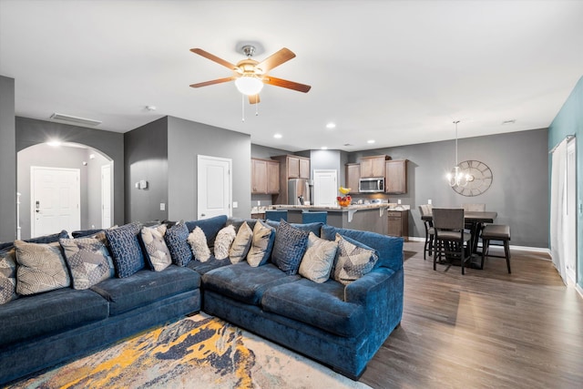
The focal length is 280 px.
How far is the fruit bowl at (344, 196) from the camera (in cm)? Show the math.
Endpoints: (344, 187), (344, 207)
Actual size ~ 35.1 cm
Size in pixels = 207 - 187 = 20 px
Depth = focal length * actual size / size in pixels = 280 * 35.1 / 20 = 491.4 cm
